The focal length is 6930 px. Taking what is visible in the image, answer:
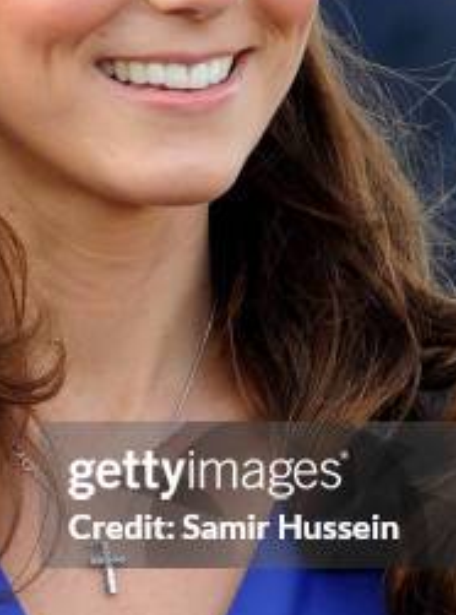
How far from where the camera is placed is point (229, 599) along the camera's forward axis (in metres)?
6.27

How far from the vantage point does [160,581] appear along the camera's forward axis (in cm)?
628

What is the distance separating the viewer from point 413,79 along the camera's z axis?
302 inches

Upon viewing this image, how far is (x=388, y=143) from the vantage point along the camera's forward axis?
23.0 feet

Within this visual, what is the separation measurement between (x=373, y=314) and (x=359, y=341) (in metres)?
0.06

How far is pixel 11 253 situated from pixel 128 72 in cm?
30

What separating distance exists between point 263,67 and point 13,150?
0.29 m

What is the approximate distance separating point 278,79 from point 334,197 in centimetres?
47

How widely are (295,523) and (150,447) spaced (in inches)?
6.4

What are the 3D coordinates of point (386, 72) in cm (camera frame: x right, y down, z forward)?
(17, -26, 754)

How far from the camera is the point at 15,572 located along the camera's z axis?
619cm

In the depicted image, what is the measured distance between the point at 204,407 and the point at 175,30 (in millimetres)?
610

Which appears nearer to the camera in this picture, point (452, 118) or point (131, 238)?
point (131, 238)

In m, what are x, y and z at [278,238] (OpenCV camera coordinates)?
(0.05, -0.07, 6.61)

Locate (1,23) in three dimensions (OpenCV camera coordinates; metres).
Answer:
(-0.20, -0.25, 6.04)

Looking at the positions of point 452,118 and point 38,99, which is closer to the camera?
point 38,99

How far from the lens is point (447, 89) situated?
848 centimetres

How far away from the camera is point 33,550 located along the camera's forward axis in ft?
20.5

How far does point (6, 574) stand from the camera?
20.2 feet

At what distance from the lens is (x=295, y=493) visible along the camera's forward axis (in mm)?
6360

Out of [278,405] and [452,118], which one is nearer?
[278,405]
